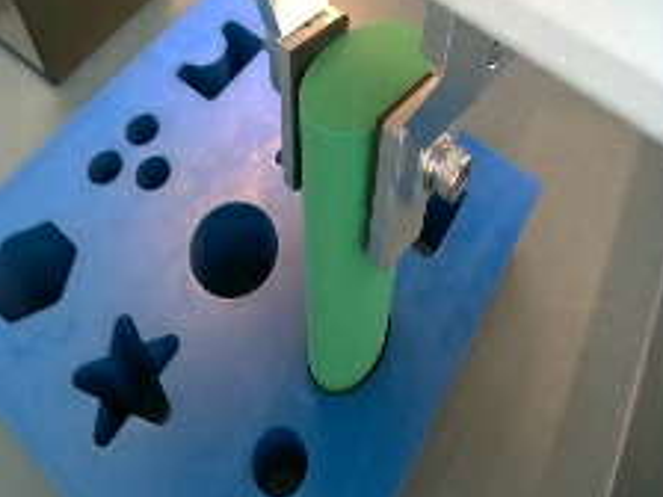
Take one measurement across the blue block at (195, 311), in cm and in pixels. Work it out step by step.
Actual size ≈ 22.7 cm
Edges: (2, 189), (415, 451)
Apparent size = √((415 - 2)² + (451 - 189)²) = 489 px
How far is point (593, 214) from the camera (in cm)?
30.1
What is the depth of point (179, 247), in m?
0.226
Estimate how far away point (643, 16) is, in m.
0.062
